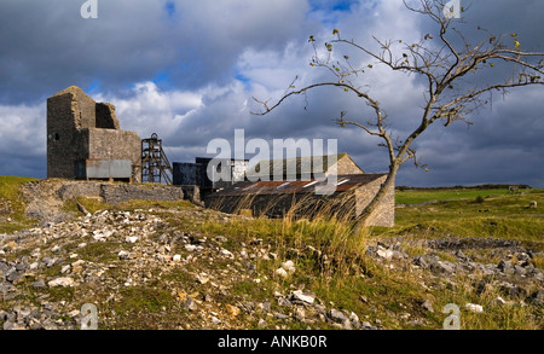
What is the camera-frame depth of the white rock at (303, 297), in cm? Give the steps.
Edge pixels: (291, 293), (314, 300)
Real size across the view ~ 36.4 cm
Size in pixels = sqrt((314 - 291)**2 + (300 - 293)**2) = 24 px
Focal length ~ 410 px
Distance = focal length * real size / size in pixels = 410 * 36.4 / 24 = 621.8 cm
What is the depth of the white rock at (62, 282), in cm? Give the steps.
Edge pixels: (47, 282), (74, 282)
Real size across the view ~ 38.4 cm
Size in pixels = 74 - 47 = 27 px
Distance = focal length * real size / size in pixels = 410 * 38.4 / 27 = 583.1 cm
